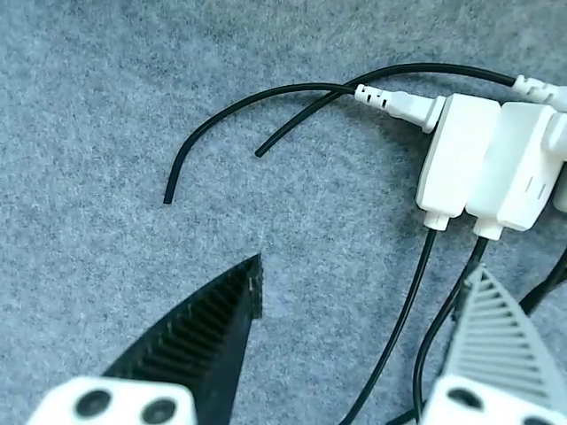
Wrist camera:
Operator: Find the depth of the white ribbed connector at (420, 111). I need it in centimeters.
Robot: 16.8 cm.
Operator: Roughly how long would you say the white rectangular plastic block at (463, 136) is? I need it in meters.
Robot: 0.055 m.
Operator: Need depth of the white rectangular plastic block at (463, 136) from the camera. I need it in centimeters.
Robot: 16.1 cm.
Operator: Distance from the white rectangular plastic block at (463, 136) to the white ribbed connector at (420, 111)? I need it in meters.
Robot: 0.020 m.
